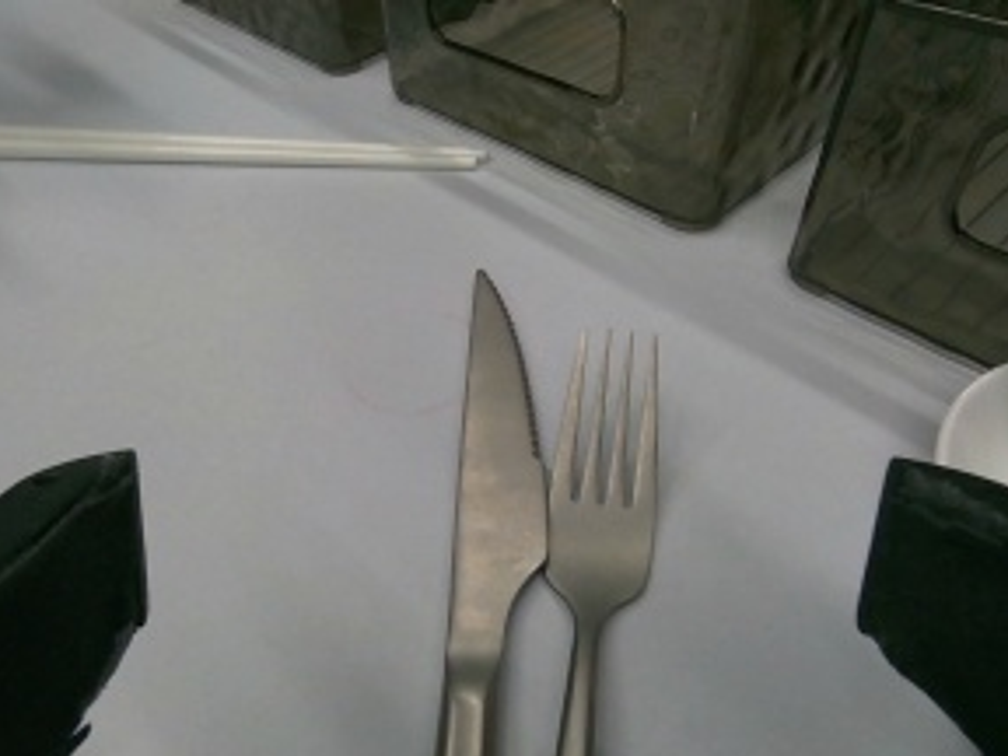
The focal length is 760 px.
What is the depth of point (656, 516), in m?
0.169
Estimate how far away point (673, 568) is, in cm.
16.1
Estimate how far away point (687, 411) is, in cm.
18.7
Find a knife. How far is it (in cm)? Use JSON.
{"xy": [502, 477], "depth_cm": 17.8}
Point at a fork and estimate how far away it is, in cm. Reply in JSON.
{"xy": [600, 505], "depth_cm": 17.1}
